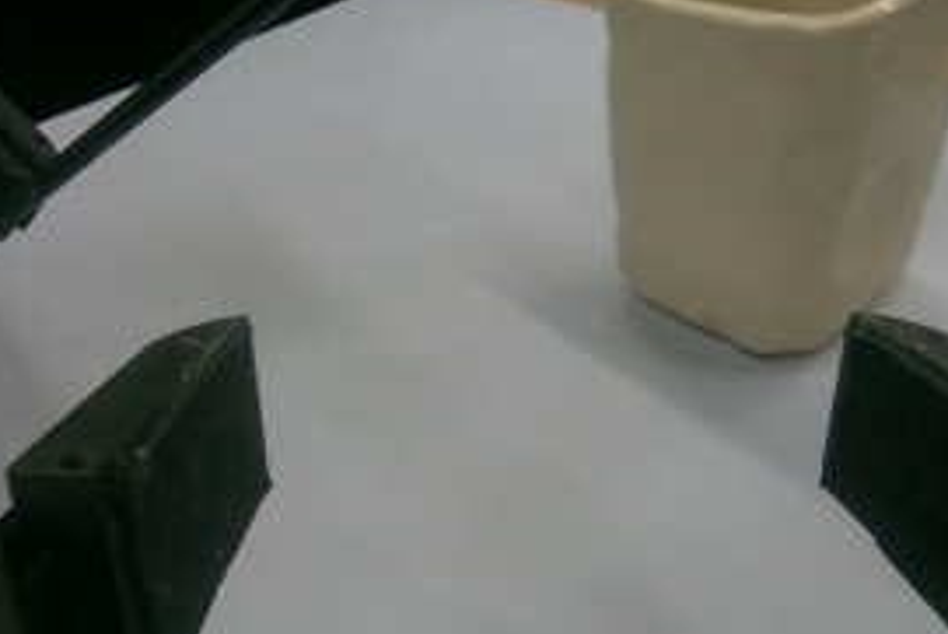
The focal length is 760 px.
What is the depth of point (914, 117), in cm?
20.2
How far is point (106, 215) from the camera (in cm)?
38.7
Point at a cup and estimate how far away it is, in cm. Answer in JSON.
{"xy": [788, 61], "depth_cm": 17.8}
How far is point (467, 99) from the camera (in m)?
0.426
